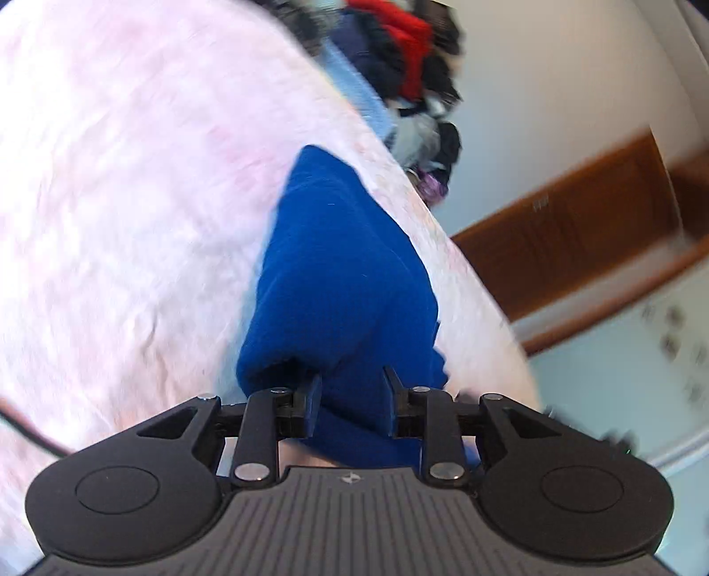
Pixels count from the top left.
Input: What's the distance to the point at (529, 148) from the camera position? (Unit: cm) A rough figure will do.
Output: Approx. 187 centimetres.
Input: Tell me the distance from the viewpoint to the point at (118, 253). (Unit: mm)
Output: Approx. 138 millimetres.
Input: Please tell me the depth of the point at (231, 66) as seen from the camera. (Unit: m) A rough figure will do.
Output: Approx. 0.28 metres.
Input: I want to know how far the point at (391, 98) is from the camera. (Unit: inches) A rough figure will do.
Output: Approx. 59 inches.
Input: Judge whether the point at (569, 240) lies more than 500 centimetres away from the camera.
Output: No.
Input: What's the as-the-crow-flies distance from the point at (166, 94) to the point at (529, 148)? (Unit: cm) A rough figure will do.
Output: Approx. 230 centimetres.
